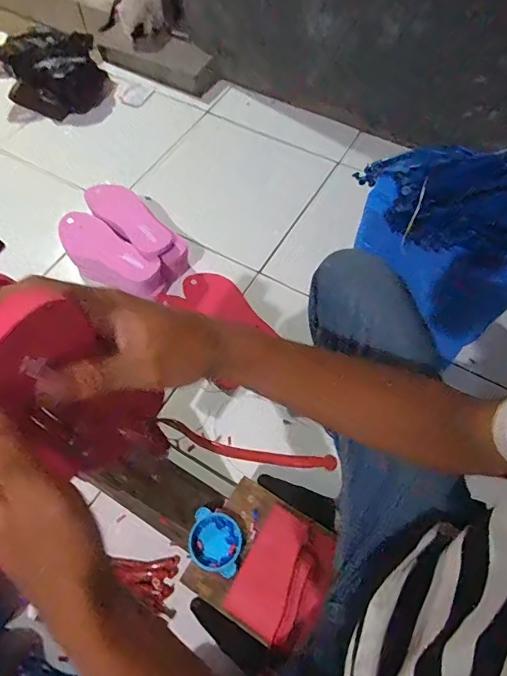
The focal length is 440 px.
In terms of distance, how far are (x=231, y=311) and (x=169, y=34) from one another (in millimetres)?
842

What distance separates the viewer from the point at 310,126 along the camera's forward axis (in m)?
1.164

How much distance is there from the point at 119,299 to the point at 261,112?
1.057m

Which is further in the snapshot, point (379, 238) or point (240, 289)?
point (240, 289)

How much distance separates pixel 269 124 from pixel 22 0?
1109 mm

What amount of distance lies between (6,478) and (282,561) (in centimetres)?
49.5

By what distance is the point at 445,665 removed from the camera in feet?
0.900

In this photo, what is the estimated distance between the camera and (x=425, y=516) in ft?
1.473

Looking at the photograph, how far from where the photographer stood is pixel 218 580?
59.4 centimetres

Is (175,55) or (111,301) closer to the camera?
(111,301)

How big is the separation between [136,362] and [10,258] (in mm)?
990

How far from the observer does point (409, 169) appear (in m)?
0.668

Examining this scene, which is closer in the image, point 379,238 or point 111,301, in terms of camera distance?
point 111,301

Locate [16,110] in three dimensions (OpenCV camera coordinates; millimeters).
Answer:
(-624, -599, 1163)

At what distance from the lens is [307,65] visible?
1.052m

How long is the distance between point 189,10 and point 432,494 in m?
1.214

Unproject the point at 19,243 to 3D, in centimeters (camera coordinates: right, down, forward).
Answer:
(-57.1, -23.0, 108.2)

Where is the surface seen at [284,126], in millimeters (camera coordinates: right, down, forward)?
(80, -550, 1147)

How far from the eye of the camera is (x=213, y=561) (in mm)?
600

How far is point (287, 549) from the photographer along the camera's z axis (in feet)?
2.012

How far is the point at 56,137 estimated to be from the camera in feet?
3.966

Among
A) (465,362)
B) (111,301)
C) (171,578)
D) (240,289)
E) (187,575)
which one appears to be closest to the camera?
(111,301)

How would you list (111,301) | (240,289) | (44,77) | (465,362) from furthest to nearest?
(44,77) → (240,289) → (465,362) → (111,301)
